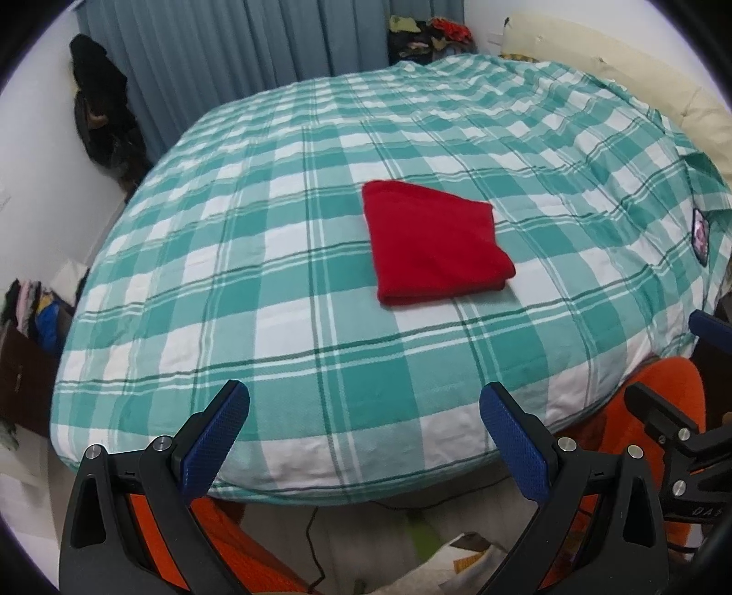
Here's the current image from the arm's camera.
(1) Quick one: depth of the red cloth at column 435, row 242? Reply in plain English.
Solution: Looks like 0.377 m.
(2) Where along the depth axis is pixel column 173, row 143, counting from the camera? Reply in plain English.
Solution: Its depth is about 1.852 m.
(3) does the camera sit more than 0.61 m from pixel column 356, row 220
Solution: No.
(4) Let me know how far beyond pixel column 325, row 495 pixel column 407, row 116 sits along the viewing direction. Reply in plain English.
Solution: About 0.459 m.
